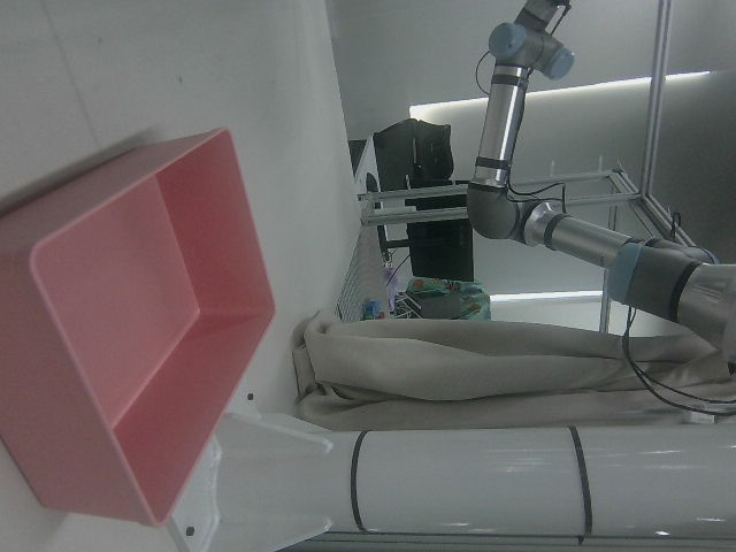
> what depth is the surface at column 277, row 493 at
0.647 m
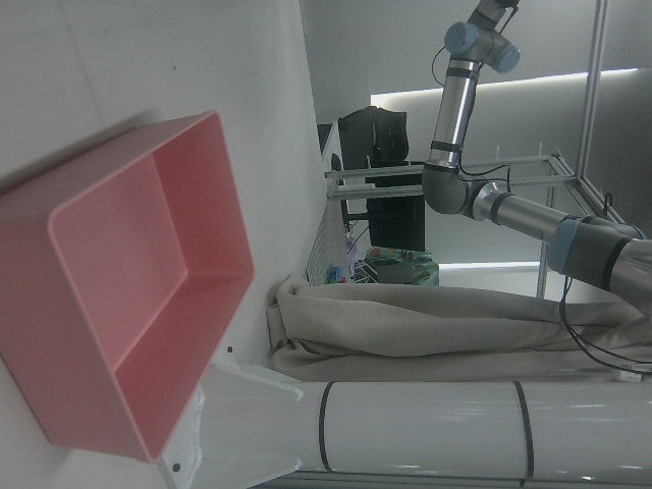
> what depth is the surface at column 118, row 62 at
0.548 m
